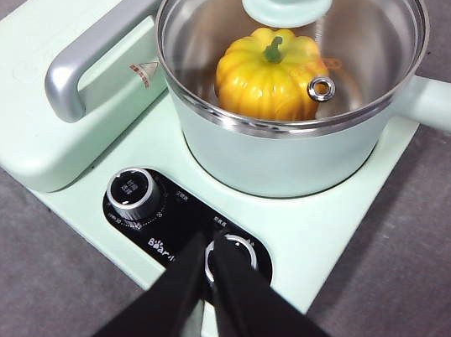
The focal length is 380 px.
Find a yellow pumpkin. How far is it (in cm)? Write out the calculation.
Position in the image: (264, 72)
Opposite edges: (218, 66), (311, 79)
Size in the image = sqrt((311 - 218)^2 + (79 - 66)^2) = 94 px
True size ≈ 6.6 cm
Depth = focal length * true size / size in the image = 380 * 6.6 / 94 = 26.7 cm
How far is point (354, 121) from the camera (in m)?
0.20
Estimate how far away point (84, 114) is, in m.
0.28
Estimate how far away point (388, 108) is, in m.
0.21
